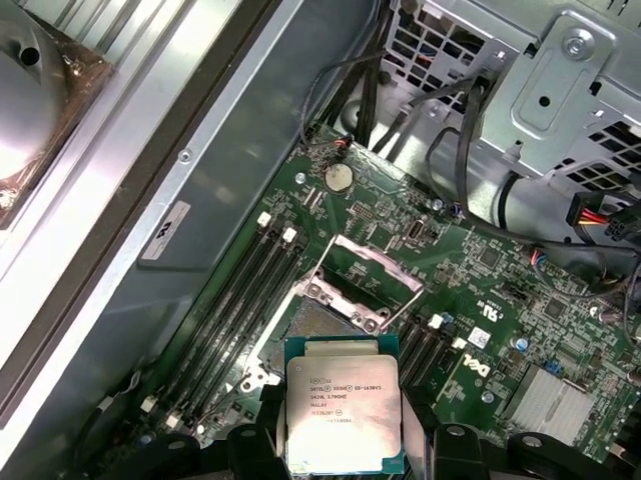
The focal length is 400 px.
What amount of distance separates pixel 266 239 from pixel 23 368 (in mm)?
168

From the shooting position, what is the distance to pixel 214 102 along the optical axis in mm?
141

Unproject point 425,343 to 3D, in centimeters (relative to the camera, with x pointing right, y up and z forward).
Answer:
(7.3, -6.9, 27.5)

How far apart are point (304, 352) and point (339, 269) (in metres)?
0.14

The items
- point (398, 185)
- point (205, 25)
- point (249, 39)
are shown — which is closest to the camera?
point (249, 39)

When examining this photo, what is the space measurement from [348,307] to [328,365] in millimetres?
129

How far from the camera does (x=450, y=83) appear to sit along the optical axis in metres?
0.27

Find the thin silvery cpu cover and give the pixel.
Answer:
(376, 258)

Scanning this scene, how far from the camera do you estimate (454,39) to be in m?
0.23

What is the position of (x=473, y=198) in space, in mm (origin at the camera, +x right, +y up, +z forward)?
(116, 35, 301)

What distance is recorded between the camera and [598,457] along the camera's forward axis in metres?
0.27

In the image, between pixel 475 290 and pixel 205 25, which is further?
pixel 205 25

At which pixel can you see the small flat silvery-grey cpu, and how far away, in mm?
[341,414], 145 mm

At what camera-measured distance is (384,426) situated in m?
0.14

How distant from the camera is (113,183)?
314 mm

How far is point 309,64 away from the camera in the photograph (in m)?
0.23

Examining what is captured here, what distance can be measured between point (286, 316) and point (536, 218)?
202mm

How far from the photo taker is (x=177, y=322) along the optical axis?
28.2cm

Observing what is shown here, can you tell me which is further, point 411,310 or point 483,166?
point 483,166
